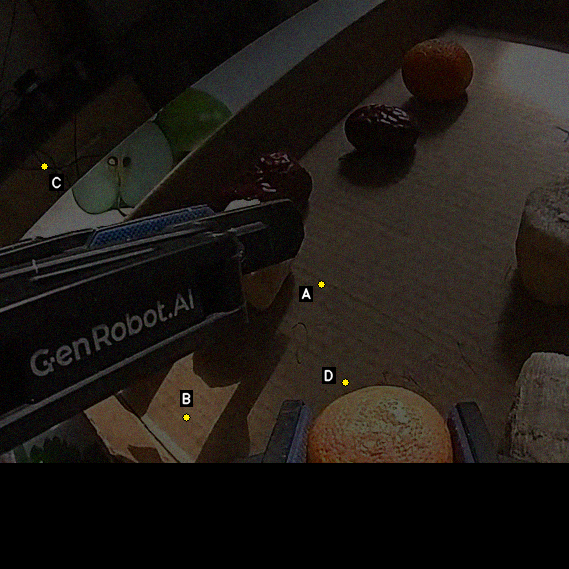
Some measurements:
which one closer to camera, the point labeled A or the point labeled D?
The point labeled D

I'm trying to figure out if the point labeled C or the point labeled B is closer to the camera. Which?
The point labeled B

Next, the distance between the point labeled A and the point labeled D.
39 mm

